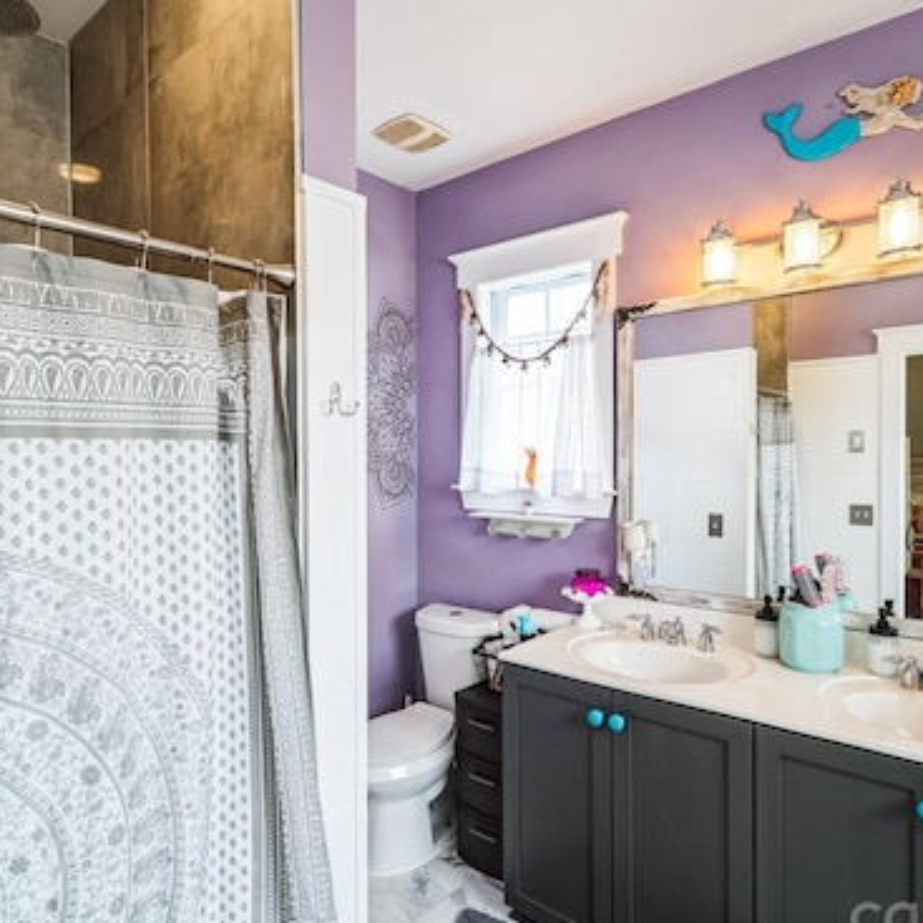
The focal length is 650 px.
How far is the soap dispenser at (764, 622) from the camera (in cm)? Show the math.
Edge pixels: (766, 595), (766, 657)
Actual span: about 18.8 cm
Apparent span = 657 - 595 = 62 px
Distance from the camera = focal length * actual span / apparent span = 650 * 18.8 / 62 = 197.1 cm
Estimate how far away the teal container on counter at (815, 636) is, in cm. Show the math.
Edge pixels: (810, 606), (810, 674)
Actual span: about 18.7 cm
Apparent span = 674 - 606 = 68 px
Distance from the camera = focal length * actual span / apparent span = 650 * 18.7 / 68 = 178.8 cm
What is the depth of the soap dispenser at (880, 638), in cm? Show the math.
Edge pixels: (884, 601), (883, 677)
Actual span: about 20.4 cm
Apparent span = sqrt((884 - 883)^2 + (677 - 601)^2) = 76 px
Distance from the camera = focal length * actual span / apparent span = 650 * 20.4 / 76 = 174.5 cm
